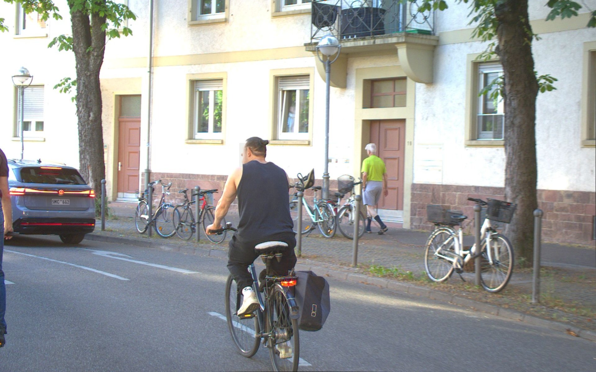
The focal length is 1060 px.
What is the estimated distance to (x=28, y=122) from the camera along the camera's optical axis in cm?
3157

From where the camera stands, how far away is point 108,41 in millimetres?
24288

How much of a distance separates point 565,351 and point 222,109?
1878 centimetres

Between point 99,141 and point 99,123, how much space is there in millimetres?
403

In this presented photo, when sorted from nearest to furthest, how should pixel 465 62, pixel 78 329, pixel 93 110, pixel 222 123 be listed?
pixel 78 329 < pixel 465 62 < pixel 93 110 < pixel 222 123

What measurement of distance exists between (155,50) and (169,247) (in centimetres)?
1038

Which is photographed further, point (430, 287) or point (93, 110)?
point (93, 110)

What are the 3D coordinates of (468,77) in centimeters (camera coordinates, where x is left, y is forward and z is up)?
(-341, 2103, 206)

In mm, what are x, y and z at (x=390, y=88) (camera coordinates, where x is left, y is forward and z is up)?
(-2085, 23618, 2062)

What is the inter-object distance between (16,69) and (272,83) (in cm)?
970

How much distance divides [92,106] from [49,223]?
264 inches

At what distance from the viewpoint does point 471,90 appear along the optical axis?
68.7 feet

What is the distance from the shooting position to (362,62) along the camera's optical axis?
926 inches

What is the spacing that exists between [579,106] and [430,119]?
156 inches

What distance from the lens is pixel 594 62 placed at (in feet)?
59.8

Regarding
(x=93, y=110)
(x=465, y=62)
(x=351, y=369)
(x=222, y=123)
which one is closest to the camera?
(x=351, y=369)

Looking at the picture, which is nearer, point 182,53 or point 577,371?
point 577,371

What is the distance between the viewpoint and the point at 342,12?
22.8 meters

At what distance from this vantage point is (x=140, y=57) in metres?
28.9

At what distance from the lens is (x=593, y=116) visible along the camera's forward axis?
18224mm

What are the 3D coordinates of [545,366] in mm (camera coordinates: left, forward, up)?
(-1995, 8513, -1467)

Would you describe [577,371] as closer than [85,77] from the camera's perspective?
Yes

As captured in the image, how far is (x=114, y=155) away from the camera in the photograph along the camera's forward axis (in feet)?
81.6
